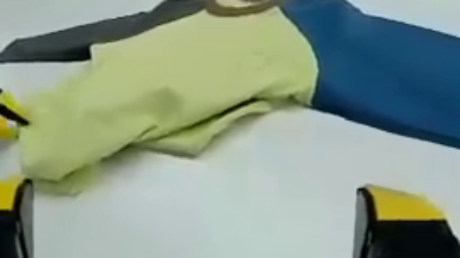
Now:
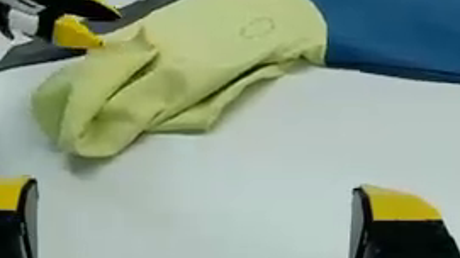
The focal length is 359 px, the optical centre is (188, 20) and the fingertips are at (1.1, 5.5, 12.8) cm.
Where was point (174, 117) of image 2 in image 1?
[166, 137]
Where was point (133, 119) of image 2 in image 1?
[126, 132]
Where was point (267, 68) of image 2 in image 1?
[257, 103]
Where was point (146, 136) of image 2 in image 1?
[138, 152]
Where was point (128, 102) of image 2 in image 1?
[122, 117]
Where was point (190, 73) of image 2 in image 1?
[185, 97]
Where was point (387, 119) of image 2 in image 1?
[362, 167]
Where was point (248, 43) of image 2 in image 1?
[243, 75]
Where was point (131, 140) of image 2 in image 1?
[122, 150]
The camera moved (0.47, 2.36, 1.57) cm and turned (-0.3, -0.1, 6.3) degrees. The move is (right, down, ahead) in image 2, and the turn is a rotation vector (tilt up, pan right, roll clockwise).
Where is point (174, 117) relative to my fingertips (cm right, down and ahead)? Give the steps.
Match in image 1: (166, 137)
Lens distortion: too large to triangulate
Depth ≈ 26.7 cm
Right of the camera ≈ -1.1 cm
Down from the camera ≈ 7.4 cm
Offset = (right, down, depth) - fingertips = (-1.1, 7.4, 26.7) - (1.1, 5.5, 12.8) = (-2.2, 1.9, 13.9) cm
If I closed now, would that point be between the fingertips? no
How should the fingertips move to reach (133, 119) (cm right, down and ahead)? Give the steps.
Match in image 1: (126, 132)
Lens distortion: too large to triangulate
Depth ≈ 26.8 cm
Right of the camera ≈ -4.3 cm
Down from the camera ≈ 7.7 cm
Offset = (right, down, depth) - fingertips = (-4.3, 7.7, 26.8) - (1.1, 5.5, 12.8) = (-5.4, 2.2, 14.0) cm
If I closed now, would that point be between the fingertips? no
